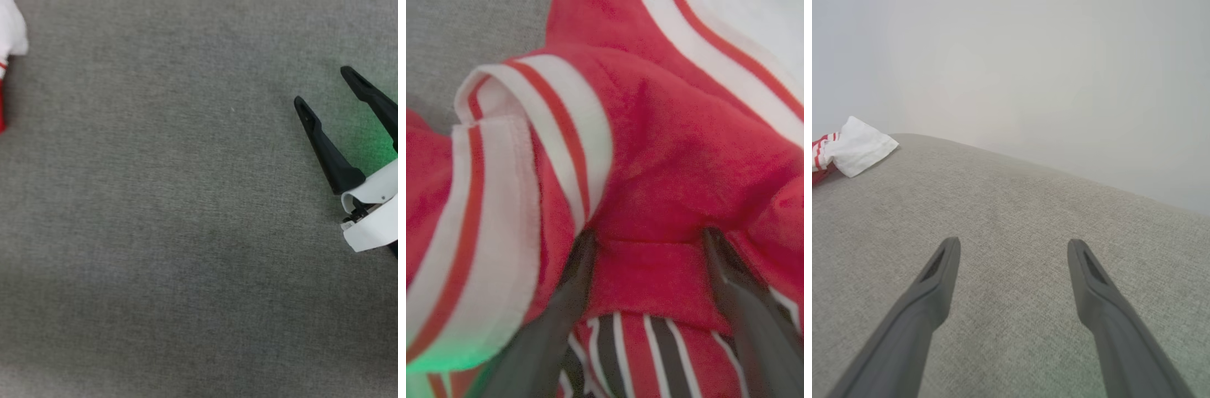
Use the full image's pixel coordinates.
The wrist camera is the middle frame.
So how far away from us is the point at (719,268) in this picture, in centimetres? The depth is 8.1 centimetres.
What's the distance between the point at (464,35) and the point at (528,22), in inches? ~1.2 inches
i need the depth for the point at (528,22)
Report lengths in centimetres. I'd say 13.2 centimetres.
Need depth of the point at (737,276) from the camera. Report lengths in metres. That's 0.078 metres.
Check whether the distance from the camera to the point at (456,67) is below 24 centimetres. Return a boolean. True
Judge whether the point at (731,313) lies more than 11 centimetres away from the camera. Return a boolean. False
